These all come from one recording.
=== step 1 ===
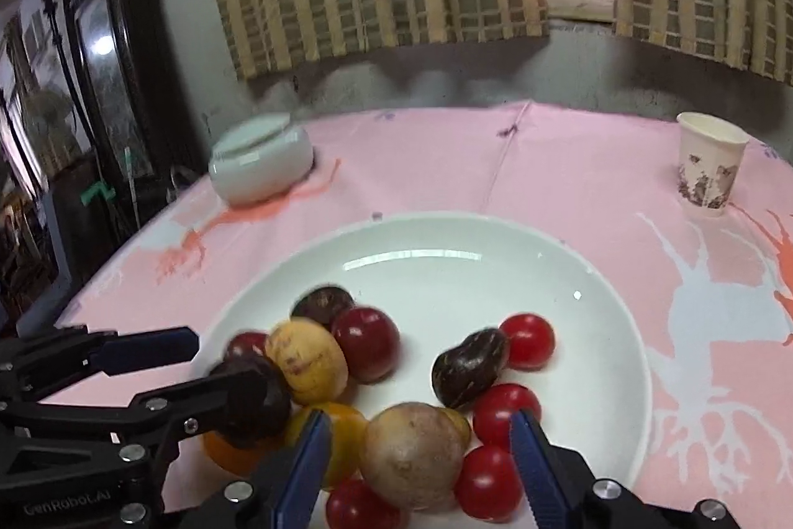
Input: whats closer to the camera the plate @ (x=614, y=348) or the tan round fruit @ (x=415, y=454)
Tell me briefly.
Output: the tan round fruit
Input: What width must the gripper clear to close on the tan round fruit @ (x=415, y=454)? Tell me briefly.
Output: Approximately 3.8 cm.
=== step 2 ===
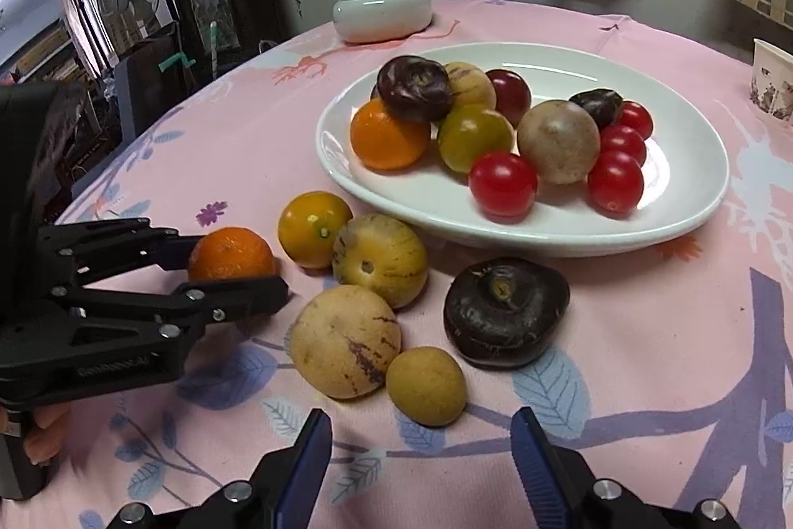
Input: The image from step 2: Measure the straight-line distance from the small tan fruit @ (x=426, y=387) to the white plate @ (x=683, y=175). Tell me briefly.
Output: The distance is about 19.6 cm.
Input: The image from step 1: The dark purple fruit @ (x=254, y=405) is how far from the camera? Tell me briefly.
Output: It's 14.7 cm away.
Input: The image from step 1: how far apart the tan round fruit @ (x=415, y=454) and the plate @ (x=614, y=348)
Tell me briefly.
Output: 11.8 cm or so.
